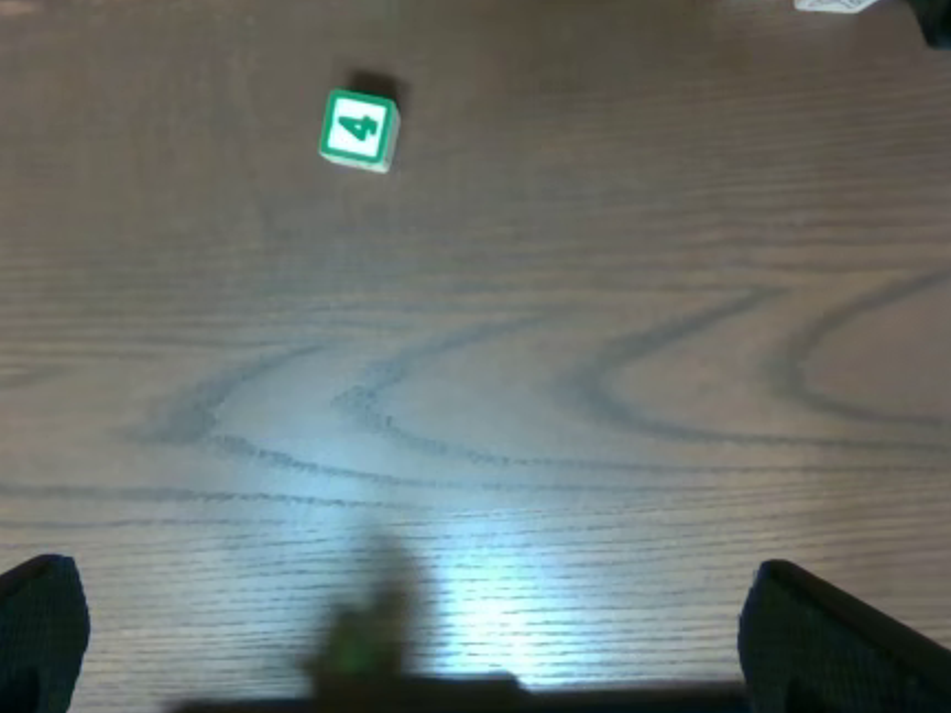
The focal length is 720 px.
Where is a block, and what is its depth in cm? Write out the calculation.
Pixel: (364, 119)
Endpoints: (325, 124), (395, 137)
Span in pixels = sqrt((395 - 325)^2 + (137 - 124)^2) = 71 px
Real span: about 3.2 cm
Distance = focal length * real span / span in pixels = 720 * 3.2 / 71 = 32.5 cm
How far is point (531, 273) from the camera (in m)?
0.351
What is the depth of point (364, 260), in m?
0.357
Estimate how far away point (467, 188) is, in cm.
34.9
